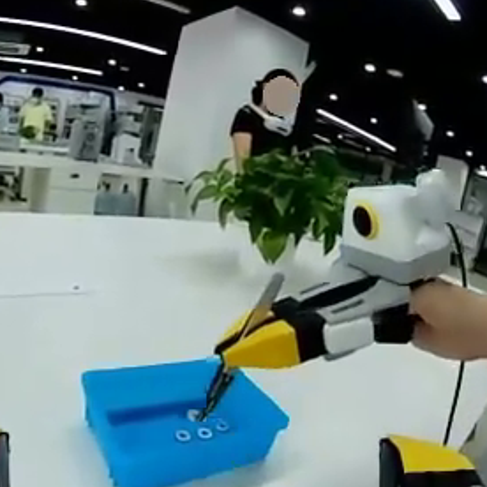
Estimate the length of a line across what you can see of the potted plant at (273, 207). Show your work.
Real size ≈ 23.9 cm
Edges: (262, 153), (283, 256)
Apparent size = √((283 − 262)² + (256 − 153)²) = 105 px
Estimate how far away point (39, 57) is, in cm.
448.6
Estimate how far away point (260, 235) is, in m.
0.80
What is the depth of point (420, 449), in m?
0.09
